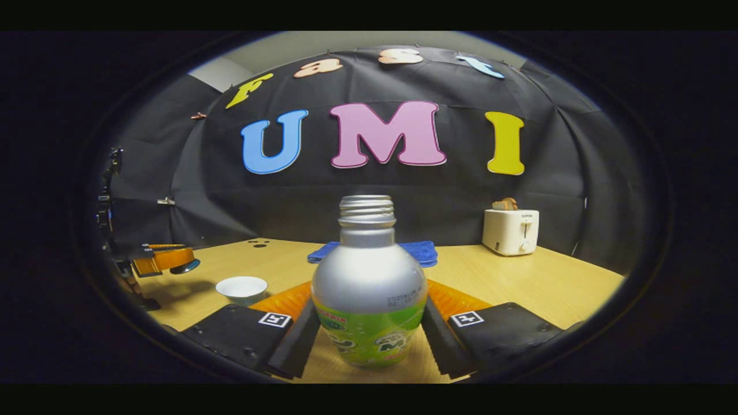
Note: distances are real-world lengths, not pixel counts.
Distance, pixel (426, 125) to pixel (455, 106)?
Estimated: 14.4 cm.
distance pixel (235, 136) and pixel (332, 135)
43.3 cm
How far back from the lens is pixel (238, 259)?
42.2 cm from the camera.
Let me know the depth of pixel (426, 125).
Depth: 49.1 cm.
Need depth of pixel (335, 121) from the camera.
Maybe 52.6 cm.
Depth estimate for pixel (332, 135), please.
It's 53.9 cm away.
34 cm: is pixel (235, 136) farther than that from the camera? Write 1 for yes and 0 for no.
1
